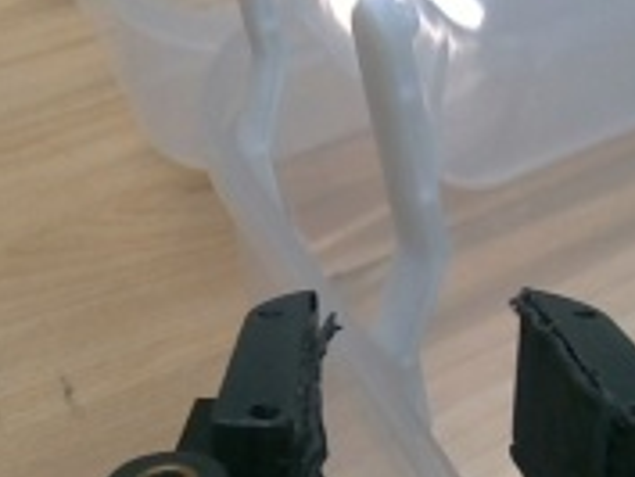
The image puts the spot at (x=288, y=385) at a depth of 8.2 cm.
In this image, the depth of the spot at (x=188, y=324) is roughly 25.5 cm.
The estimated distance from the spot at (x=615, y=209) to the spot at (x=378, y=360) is 18.9 cm.
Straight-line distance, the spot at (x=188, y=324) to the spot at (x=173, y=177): 6.7 cm.
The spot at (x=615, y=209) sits 28.8 cm from the camera.
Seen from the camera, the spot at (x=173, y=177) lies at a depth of 29.7 cm.
